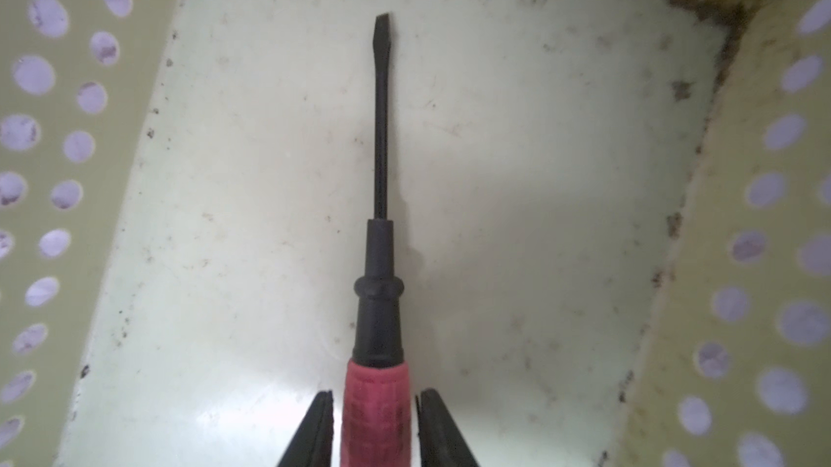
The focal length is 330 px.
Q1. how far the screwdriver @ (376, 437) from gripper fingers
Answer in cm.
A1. Approximately 0.9 cm.

